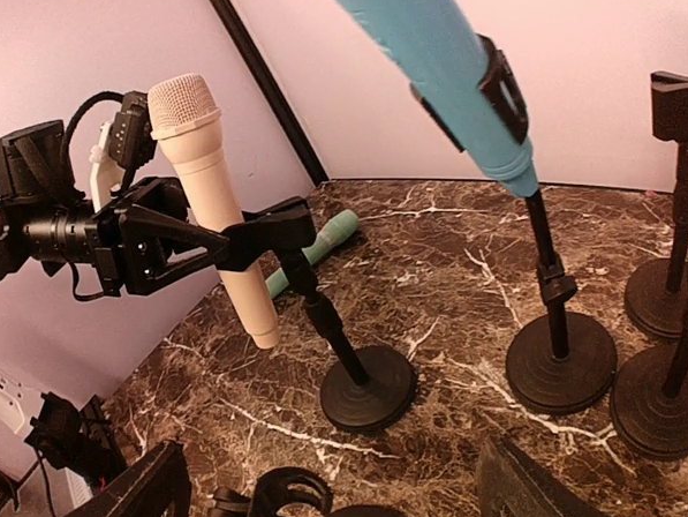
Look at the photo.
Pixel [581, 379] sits 12.0 in from the camera.
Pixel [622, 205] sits 17.8 in from the camera.
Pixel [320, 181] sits 38.2 in from the camera.
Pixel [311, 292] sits 12.9 in from the camera.
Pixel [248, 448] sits 16.8 in from the camera.
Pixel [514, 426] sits 12.6 in from the camera.
